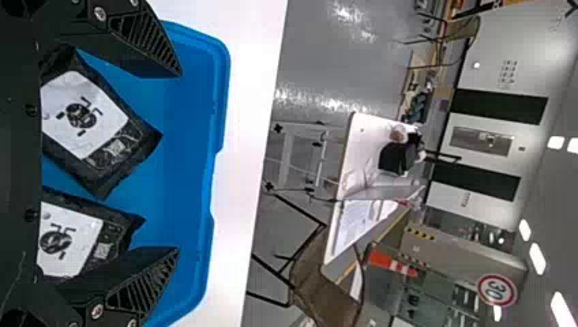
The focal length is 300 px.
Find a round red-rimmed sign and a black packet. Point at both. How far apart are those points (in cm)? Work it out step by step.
Round red-rimmed sign: at (496, 288), depth ≈ 395.6 cm
Black packet: at (98, 139), depth ≈ 26.6 cm
Gap across the image ≈ 344.9 cm
Depth gap = 395.6 − 26.6 = 369.0 cm
Distance = √(gap across the image² + depth gap²) = √(344.9² + 369.0²) = 505.1 cm
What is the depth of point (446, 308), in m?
8.598
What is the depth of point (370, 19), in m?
2.670
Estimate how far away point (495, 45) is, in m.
6.805
